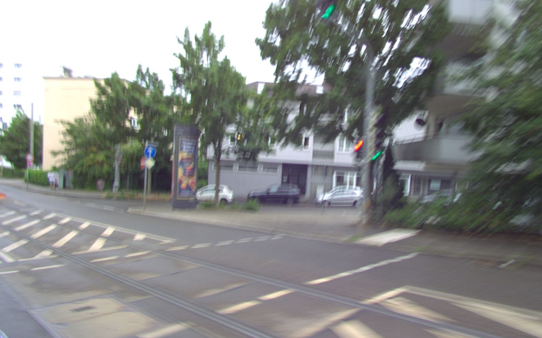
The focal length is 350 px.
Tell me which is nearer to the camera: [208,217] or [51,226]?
[51,226]

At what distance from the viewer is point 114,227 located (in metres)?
13.5

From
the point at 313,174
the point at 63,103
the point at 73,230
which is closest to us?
the point at 73,230

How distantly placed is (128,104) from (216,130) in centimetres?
1137

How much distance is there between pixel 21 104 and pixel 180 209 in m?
75.7

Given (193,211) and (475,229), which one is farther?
(193,211)

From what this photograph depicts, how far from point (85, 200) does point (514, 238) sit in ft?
97.3

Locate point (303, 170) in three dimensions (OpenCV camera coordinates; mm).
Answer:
(3419, 123, 35707)

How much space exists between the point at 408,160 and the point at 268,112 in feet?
23.4

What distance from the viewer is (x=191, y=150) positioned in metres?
20.4

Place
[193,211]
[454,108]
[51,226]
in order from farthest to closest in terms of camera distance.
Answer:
[193,211] > [454,108] > [51,226]

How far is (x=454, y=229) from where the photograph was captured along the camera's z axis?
35.1ft

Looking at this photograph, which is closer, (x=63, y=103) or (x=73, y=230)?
(x=73, y=230)

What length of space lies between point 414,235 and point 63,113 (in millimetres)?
44435

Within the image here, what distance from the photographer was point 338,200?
29174 millimetres

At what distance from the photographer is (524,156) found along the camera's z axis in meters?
9.38

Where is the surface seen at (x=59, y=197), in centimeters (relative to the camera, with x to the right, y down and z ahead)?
(-1834, 244, 3115)

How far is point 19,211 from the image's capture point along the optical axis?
62.1 ft

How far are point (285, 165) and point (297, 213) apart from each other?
1368cm

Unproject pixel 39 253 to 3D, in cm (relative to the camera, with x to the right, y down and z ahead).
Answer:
(-535, 191, 829)

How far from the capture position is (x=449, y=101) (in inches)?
614

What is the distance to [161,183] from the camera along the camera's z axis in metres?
35.6

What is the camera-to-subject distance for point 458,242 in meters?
9.00
